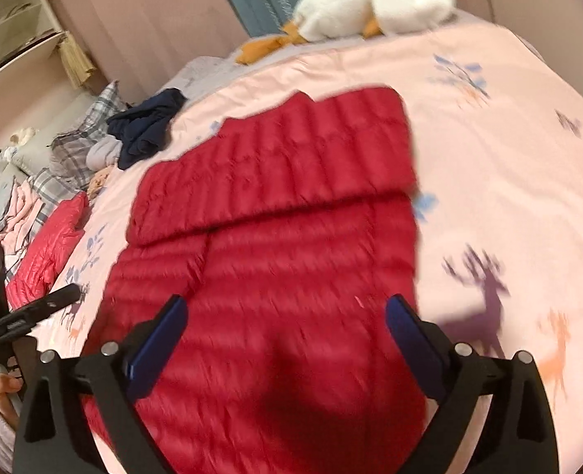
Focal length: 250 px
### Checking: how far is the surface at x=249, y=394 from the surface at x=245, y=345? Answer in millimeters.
That's roughly 38 millimetres.

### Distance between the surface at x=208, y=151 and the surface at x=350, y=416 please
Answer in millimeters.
350 millimetres or so.

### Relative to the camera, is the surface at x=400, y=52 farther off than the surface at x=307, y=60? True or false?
False

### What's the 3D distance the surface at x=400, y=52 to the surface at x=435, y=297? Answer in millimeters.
About 546 millimetres, straight-line.

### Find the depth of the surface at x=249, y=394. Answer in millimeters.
Looks like 148 millimetres.

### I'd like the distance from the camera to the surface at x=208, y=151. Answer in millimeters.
The depth is 336 millimetres.

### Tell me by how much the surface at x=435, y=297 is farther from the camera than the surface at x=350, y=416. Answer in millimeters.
About 42 millimetres further away.

